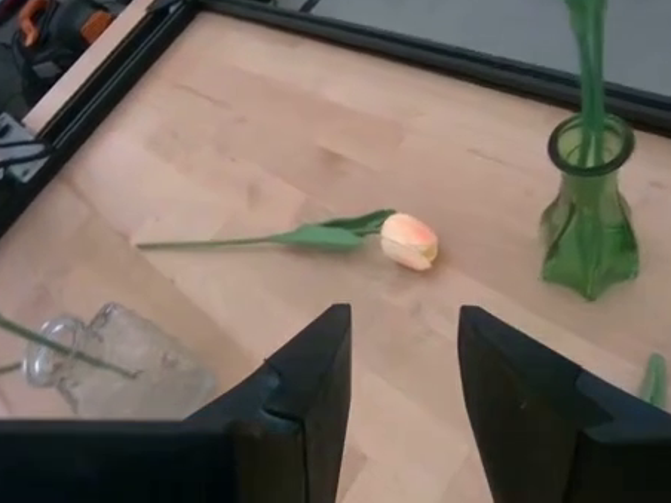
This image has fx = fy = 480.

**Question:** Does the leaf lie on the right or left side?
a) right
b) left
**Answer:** a)

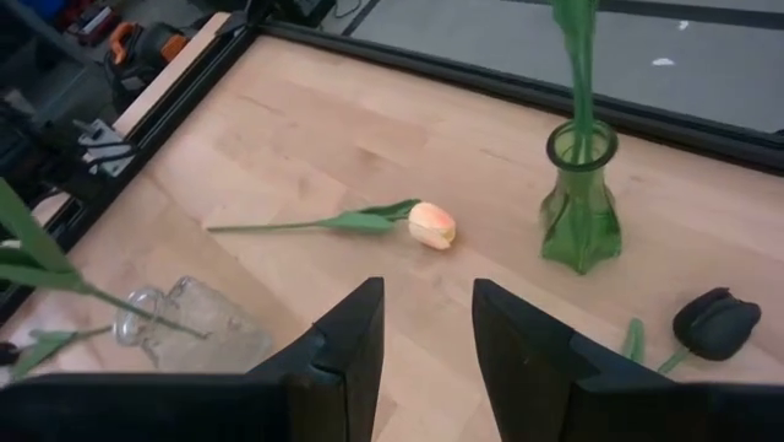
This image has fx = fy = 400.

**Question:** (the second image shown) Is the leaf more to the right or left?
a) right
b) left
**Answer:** a)

